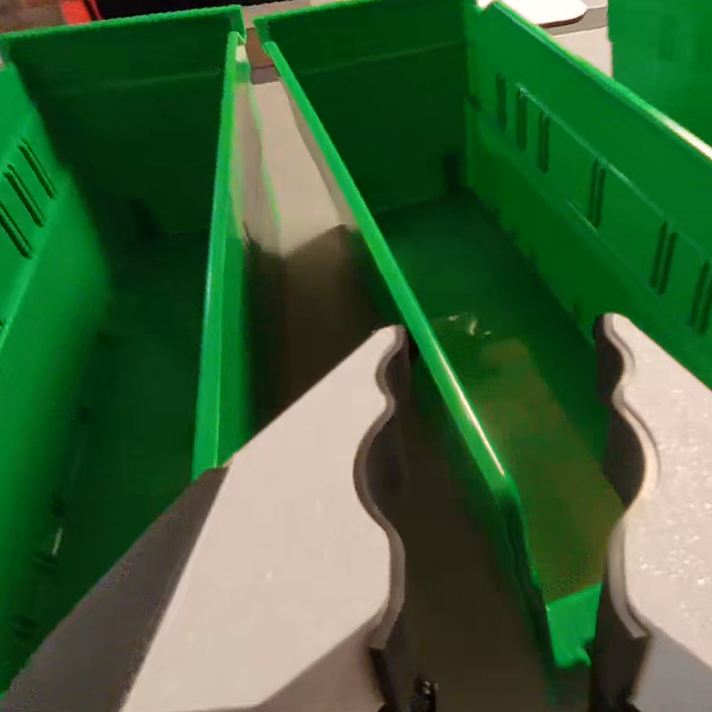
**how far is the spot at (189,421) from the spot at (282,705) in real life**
Close to 22.7cm.

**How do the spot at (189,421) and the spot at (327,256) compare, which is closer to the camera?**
Pretty sure it's the spot at (189,421).

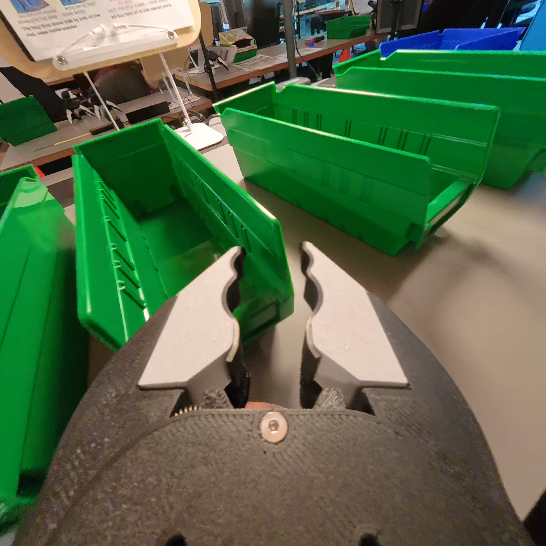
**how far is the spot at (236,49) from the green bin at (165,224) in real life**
Close to 207.5cm.

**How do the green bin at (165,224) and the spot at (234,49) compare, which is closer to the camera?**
Pretty sure it's the green bin at (165,224).

